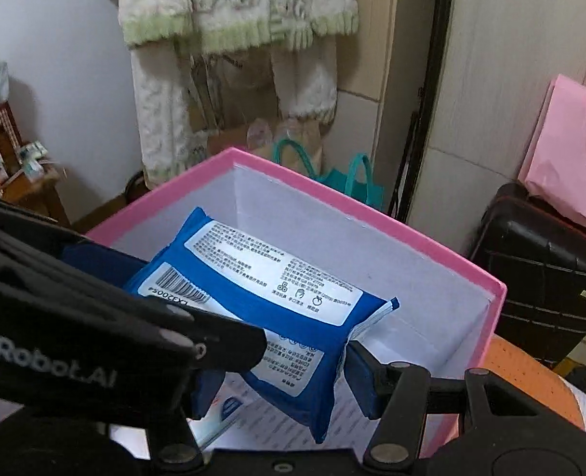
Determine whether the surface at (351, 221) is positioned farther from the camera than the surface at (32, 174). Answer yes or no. no
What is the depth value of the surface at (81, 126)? around 107.8cm
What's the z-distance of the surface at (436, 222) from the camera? around 96.6cm
